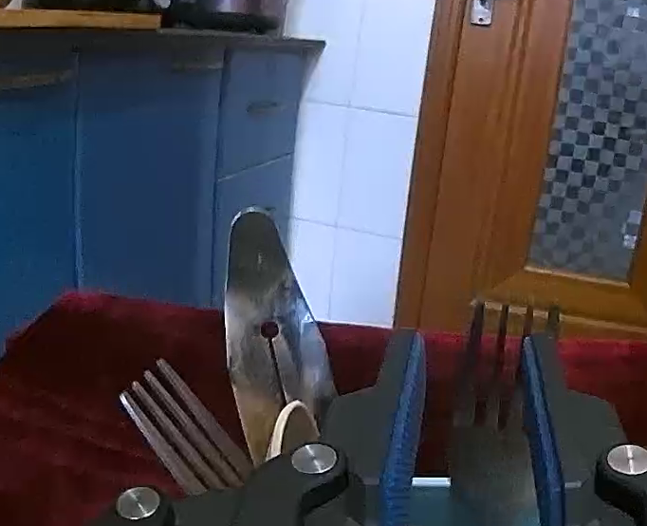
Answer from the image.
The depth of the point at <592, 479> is 73 mm.
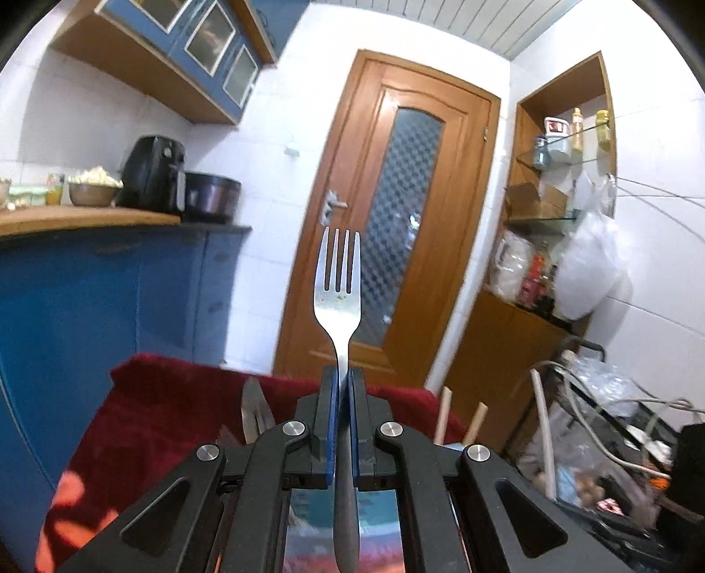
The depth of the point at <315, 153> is 1271 mm.
